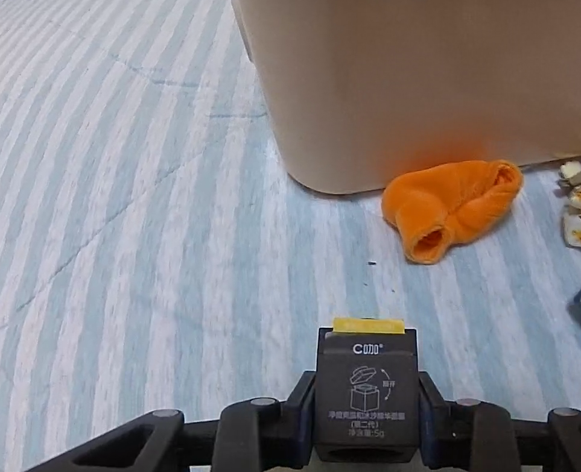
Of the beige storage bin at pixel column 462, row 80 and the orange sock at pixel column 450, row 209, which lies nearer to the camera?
beige storage bin
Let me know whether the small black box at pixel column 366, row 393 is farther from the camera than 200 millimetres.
no
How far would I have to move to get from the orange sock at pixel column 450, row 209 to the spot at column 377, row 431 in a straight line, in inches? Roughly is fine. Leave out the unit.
4
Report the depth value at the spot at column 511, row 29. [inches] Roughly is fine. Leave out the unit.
5
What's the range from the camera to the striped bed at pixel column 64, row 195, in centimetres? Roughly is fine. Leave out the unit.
24
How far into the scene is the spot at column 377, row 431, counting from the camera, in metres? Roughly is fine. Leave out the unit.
0.11
